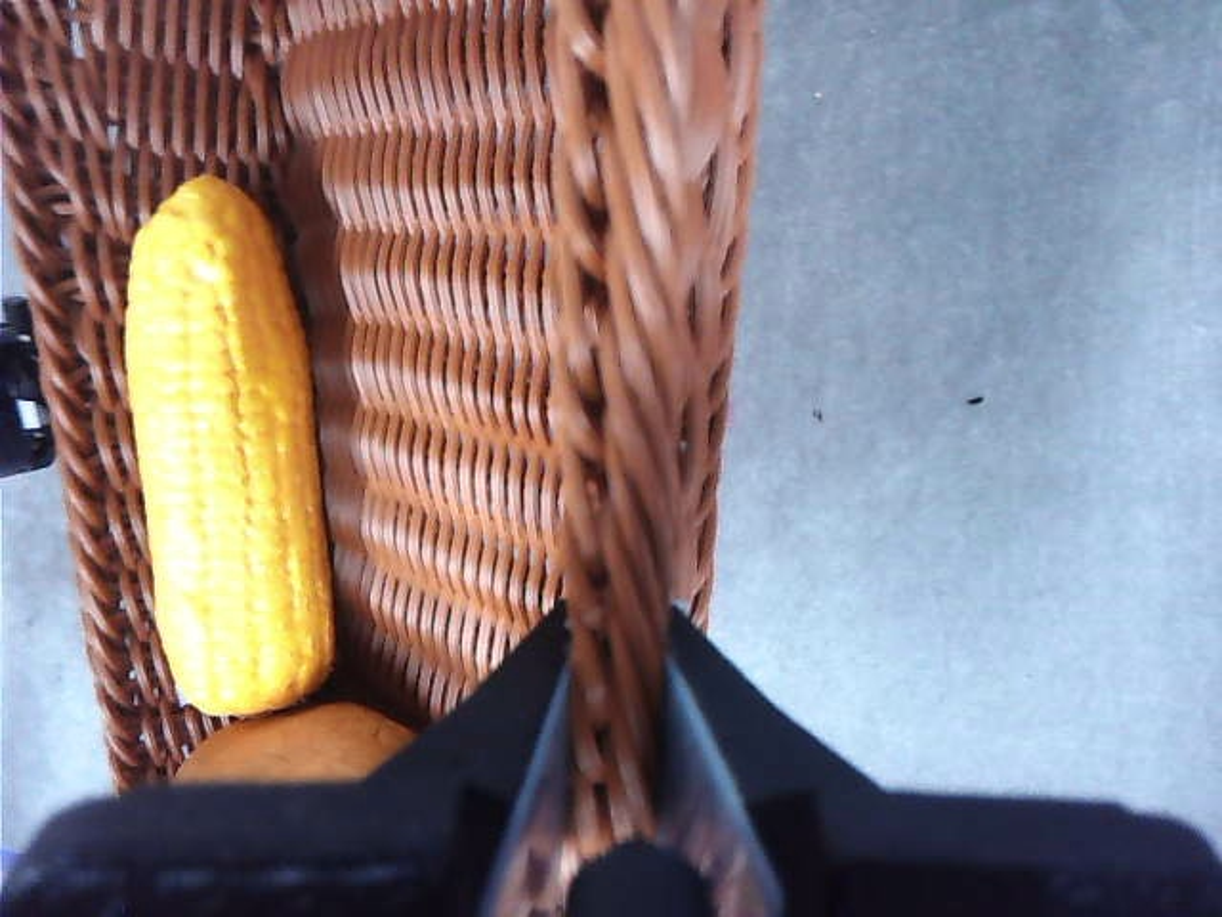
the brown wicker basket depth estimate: 7.7 inches.
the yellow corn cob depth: 8.3 inches.
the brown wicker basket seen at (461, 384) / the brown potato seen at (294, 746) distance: 4.0 inches.
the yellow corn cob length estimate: 5.3 inches.
